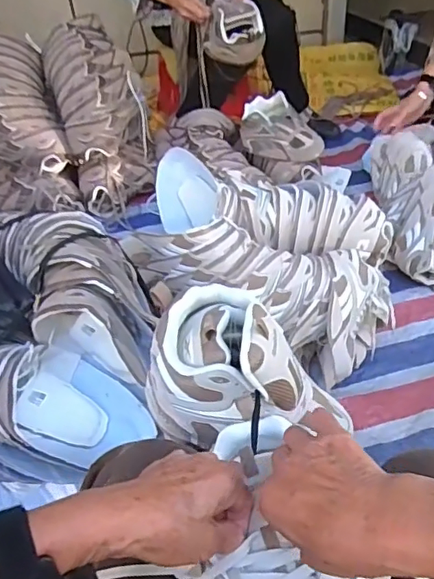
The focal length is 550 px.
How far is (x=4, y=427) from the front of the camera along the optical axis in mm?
752

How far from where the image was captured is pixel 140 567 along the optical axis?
0.424 meters

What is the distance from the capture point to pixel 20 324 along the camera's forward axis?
0.861m

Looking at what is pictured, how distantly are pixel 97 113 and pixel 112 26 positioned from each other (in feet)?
2.488

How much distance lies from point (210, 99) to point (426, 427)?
3.493 ft

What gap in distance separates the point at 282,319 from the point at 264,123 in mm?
713

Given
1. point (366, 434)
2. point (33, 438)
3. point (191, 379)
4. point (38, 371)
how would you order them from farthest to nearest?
1. point (366, 434)
2. point (38, 371)
3. point (33, 438)
4. point (191, 379)

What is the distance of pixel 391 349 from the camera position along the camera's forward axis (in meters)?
1.133

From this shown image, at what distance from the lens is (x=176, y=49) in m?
1.612

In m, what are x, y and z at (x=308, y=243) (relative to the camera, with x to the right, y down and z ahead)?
(0.177, -0.085, 1.052)

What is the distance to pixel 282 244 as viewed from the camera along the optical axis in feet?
3.500

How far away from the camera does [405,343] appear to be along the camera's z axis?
3.761ft

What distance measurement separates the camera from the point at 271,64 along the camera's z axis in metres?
1.581

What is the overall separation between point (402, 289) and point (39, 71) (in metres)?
1.070

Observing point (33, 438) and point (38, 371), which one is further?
point (38, 371)

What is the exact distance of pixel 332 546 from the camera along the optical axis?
28.4 cm

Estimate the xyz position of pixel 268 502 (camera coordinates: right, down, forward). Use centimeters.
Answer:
(3.3, 13.5, 33.2)

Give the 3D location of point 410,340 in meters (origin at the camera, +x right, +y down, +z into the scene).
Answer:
(0.419, 0.112, 1.153)

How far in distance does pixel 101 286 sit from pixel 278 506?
0.578 meters

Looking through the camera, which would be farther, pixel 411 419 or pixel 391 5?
pixel 391 5

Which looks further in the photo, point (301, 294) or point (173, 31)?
point (173, 31)

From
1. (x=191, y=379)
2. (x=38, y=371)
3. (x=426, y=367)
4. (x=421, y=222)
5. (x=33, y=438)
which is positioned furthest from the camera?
(x=421, y=222)

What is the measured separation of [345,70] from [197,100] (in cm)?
61.2
